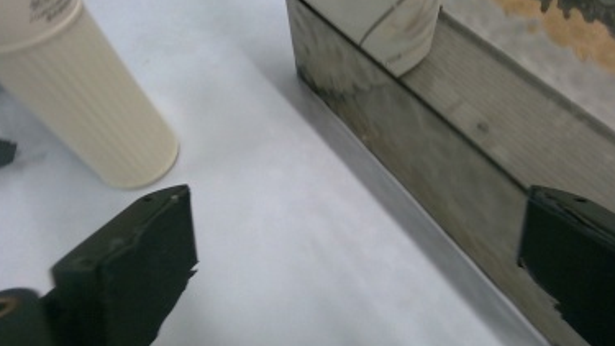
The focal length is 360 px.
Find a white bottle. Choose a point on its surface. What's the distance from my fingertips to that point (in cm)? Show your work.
Where the fingertips would meet: at (352, 199), depth ≈ 11.2 cm
White bottle: at (45, 51), depth ≈ 14.6 cm
Forward = object depth - fingertip depth = 14.6 - 11.2 = 3.4 cm
Right of the fingertips ≈ -12.4 cm
Down from the fingertips ≈ -5.9 cm
Distance = √(forward² + right² + down²) = √(3.4² + (-12.4)² + (-5.9)²) = 14.1 cm
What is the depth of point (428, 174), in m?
0.191
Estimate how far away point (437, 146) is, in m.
0.170
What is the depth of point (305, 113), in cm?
26.3
